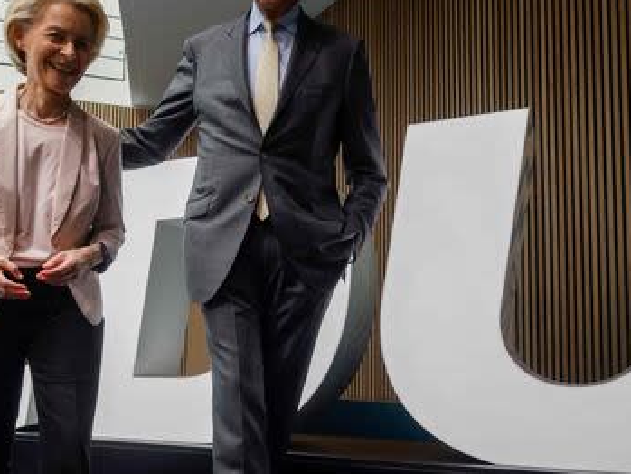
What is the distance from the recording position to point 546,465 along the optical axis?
1.75m

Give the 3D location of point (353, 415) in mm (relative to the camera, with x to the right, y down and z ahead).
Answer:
(223, 1071, 4202)

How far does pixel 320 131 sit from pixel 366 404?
284 centimetres

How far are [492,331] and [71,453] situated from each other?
1.09m

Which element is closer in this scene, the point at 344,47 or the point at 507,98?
the point at 344,47

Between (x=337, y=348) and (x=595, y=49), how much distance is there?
208 centimetres

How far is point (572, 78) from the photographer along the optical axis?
11.4 ft

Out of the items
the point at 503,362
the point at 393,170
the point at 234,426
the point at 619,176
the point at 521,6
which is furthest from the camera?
the point at 393,170

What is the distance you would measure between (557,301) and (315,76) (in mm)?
2179

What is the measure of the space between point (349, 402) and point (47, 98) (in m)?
3.21

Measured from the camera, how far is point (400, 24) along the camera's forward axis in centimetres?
469

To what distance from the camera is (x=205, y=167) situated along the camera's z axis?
5.31 ft

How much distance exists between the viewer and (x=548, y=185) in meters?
3.51

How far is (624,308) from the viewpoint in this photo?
3085 millimetres

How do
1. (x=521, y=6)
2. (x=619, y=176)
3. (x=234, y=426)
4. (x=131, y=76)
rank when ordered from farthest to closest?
1. (x=131, y=76)
2. (x=521, y=6)
3. (x=619, y=176)
4. (x=234, y=426)

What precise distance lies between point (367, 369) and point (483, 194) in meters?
2.82

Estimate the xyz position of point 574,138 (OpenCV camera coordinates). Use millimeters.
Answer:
(1182, -442, 3428)

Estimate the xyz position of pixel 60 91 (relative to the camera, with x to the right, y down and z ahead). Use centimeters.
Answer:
(-55, -31, 154)

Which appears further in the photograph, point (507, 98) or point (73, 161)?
point (507, 98)

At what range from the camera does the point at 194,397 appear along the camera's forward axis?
7.46ft

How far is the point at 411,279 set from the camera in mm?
2024

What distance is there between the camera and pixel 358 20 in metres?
5.13
